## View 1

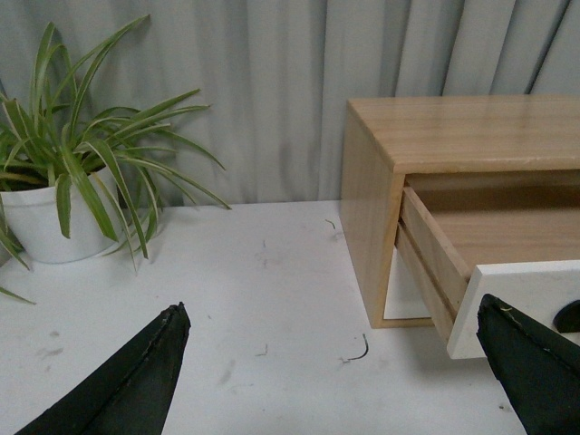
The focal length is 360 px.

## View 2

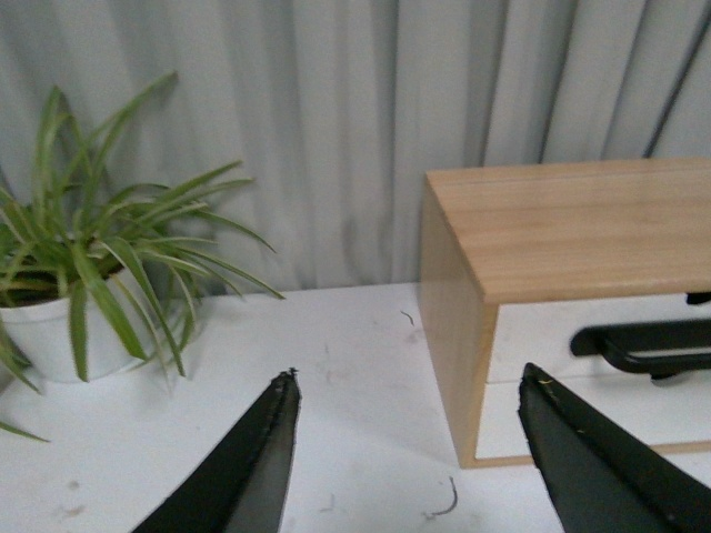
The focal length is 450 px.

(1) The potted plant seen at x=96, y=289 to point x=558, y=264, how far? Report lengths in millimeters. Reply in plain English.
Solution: Estimated: 437 millimeters.
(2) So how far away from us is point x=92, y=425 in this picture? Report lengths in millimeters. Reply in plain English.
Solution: I'd say 488 millimeters.
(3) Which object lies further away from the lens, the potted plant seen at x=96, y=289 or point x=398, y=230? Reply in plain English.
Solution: Point x=398, y=230 is further.
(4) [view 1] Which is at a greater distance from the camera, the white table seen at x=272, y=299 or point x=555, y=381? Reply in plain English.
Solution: The more distant is the white table seen at x=272, y=299.
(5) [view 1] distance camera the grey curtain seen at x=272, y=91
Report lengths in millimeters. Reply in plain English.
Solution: 580 millimeters, roughly.
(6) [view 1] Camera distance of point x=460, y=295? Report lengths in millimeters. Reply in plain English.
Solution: 230 millimeters.
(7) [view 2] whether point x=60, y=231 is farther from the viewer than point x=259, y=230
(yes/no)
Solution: No.
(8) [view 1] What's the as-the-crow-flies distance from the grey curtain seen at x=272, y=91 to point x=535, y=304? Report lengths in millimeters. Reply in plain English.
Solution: That's roughly 479 millimeters.
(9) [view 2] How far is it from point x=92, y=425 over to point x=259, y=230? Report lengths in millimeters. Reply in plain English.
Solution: They're about 312 millimeters apart.
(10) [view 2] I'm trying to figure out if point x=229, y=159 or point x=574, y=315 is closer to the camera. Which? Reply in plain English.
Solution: Point x=574, y=315 is nearer the lens.
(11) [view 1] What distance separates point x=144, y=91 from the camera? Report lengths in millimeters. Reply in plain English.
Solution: About 582 millimeters.
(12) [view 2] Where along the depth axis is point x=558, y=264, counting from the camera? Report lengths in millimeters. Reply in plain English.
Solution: Maybe 335 millimeters.
